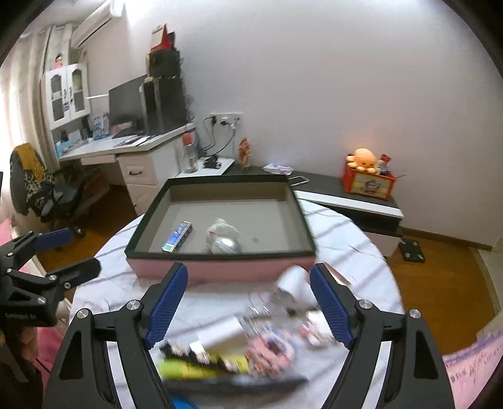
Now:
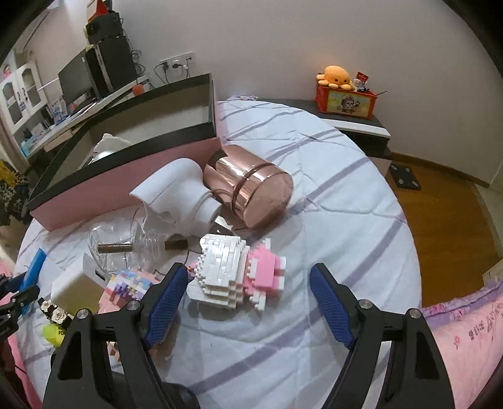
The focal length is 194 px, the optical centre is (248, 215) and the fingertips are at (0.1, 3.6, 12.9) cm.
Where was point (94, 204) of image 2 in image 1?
[210, 275]
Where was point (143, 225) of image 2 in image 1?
[267, 301]
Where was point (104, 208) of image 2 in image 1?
[217, 279]
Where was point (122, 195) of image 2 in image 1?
[240, 277]
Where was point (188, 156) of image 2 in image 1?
[299, 265]
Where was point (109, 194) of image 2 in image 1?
[227, 273]
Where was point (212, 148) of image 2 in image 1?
[312, 262]
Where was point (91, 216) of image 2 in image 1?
[201, 281]
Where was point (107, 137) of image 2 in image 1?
[225, 225]
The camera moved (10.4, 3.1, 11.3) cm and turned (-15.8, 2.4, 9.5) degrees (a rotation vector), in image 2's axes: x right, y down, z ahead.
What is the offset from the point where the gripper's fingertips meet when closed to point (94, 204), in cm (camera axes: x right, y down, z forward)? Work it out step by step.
Match in image 1: (210, 275)
Lens distortion: too large to triangulate
Depth ≈ 15.1 cm
Right of the camera ≈ -15.7 cm
Down from the camera ≈ -1.1 cm
Offset = (right, down, depth) − fingertips = (-15.7, -1.1, 15.1) − (0.1, 3.6, 12.9) = (-15.8, -4.7, 2.2) cm
Between the fingers? no
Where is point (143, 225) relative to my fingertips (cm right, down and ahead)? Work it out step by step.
Match in image 1: (267, 301)
Lens distortion: too large to triangulate
Depth ≈ 13.4 cm
Right of the camera ≈ -8.1 cm
Down from the camera ≈ 0.8 cm
Offset = (right, down, depth) − fingertips = (-8.1, 0.8, 13.4) − (0.1, 3.6, 12.9) = (-8.2, -2.8, 0.5) cm
Between the fingers? no
